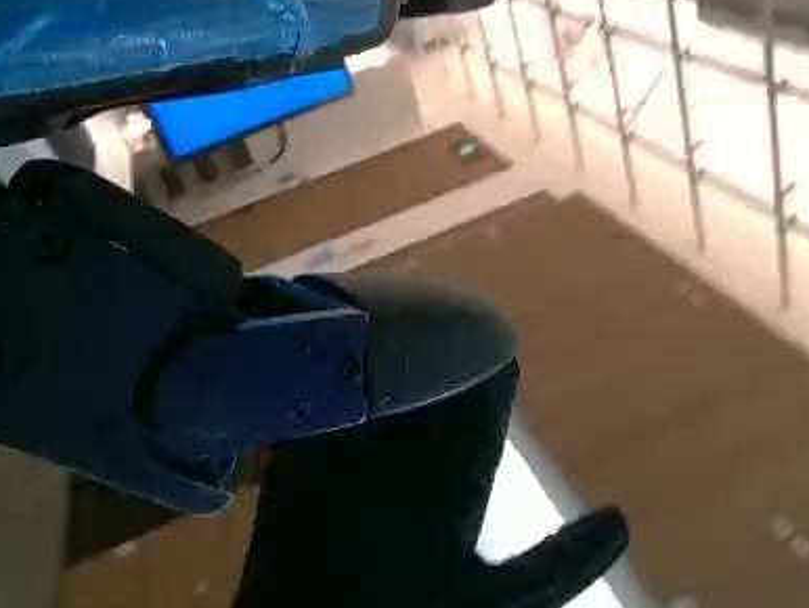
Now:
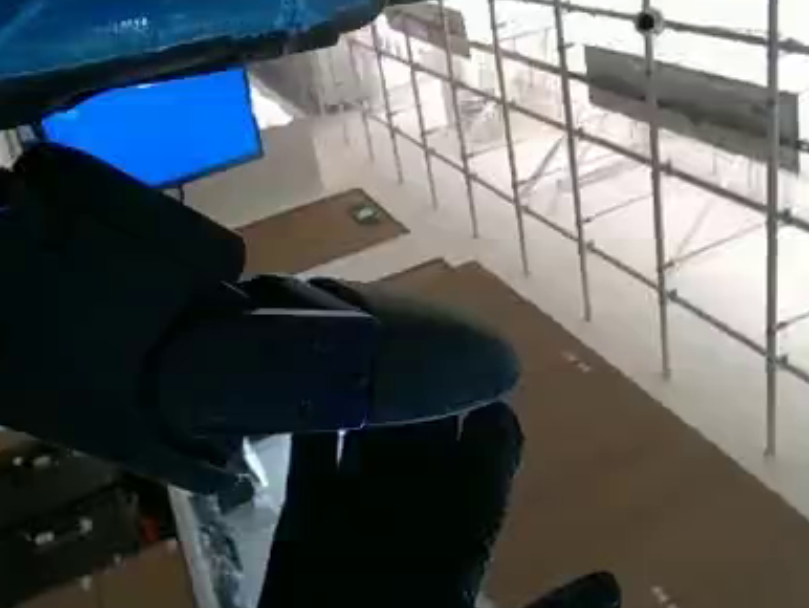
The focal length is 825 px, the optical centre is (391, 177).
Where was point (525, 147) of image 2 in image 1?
[629, 73]
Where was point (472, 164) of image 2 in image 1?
[574, 93]
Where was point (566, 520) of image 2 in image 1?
[681, 453]
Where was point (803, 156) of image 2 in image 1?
out of view
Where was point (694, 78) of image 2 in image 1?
out of view
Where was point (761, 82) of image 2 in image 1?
out of view
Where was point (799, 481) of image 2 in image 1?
out of view
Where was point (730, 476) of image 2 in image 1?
out of view
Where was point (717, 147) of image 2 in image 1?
out of view
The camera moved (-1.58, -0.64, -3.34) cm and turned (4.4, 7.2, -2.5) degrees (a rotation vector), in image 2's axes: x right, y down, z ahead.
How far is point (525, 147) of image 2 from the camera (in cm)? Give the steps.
In image 1: (629, 73)
Lens distortion: small
Corrected for the turn = (629, 73) rotated by (-4.4, -7.2, 2.5) degrees = (522, 147)
Shift in x = 522 − 525 = -3 px, too small to triangulate
Depth ≈ 406.1 cm
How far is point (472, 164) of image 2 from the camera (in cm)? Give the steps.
In image 1: (574, 93)
Lens distortion: small
Corrected for the turn = (574, 93) rotated by (-4.4, -7.2, 2.5) degrees = (469, 163)
Shift in x = 469 − 472 = -3 px, too small to triangulate
Depth ≈ 444.6 cm
